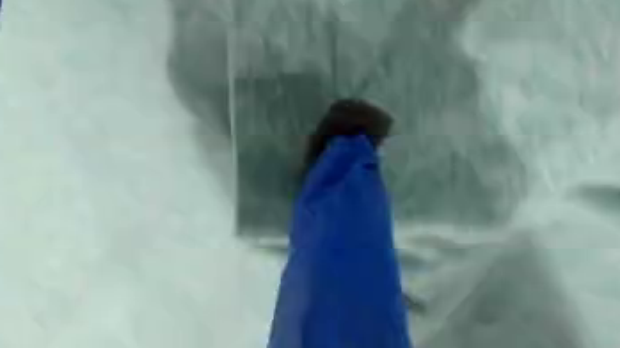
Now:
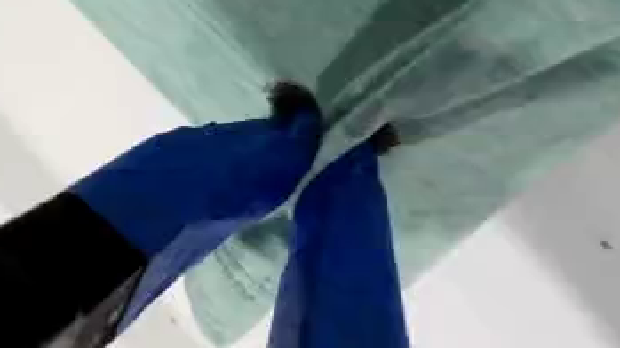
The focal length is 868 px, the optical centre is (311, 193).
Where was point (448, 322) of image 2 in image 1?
out of view
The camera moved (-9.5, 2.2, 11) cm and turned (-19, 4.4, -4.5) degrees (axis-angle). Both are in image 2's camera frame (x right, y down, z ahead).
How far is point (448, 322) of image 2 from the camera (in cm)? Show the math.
In image 1: out of view, so can't triangulate
Depth ≈ 19.0 cm
